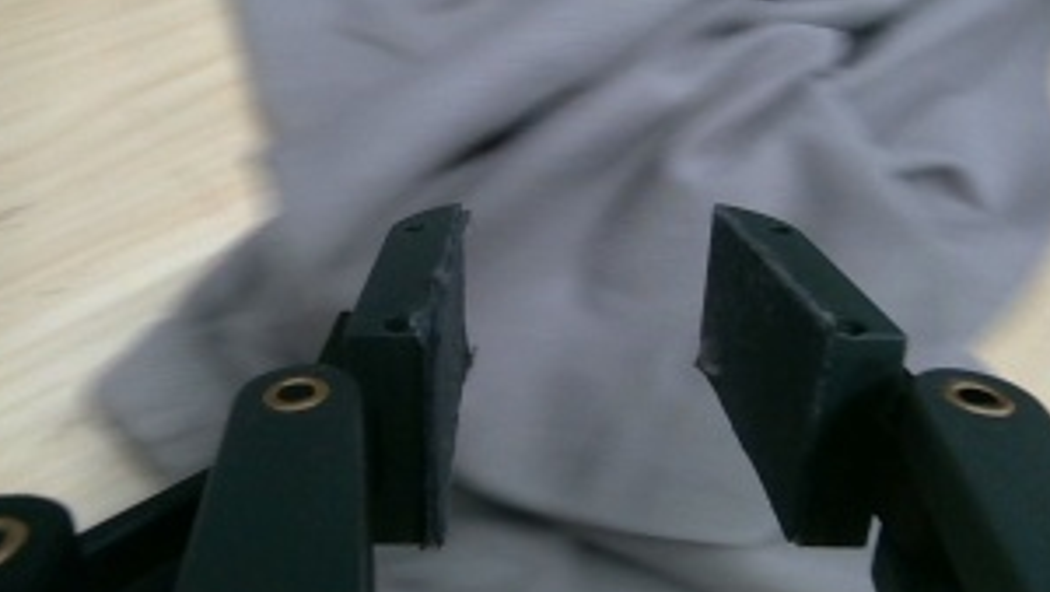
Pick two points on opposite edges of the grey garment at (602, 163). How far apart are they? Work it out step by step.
Actual span ≈ 25.3 cm
Edge pixels: (255, 83), (1033, 263)
Apparent span = √((1033 − 255)² + (263 − 83)²) = 799 px
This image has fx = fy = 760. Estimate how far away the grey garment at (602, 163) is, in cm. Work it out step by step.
Distance from the camera = focal length × actual span ÷ apparent span = 760 × 25.3 ÷ 799 = 24.1 cm
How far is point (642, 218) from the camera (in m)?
0.217
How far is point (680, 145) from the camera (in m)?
0.233
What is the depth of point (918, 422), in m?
0.067
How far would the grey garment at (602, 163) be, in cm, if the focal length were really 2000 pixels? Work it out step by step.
Distance from the camera = focal length × actual span ÷ apparent span = 2000 × 25.3 ÷ 799 = 63.3 cm
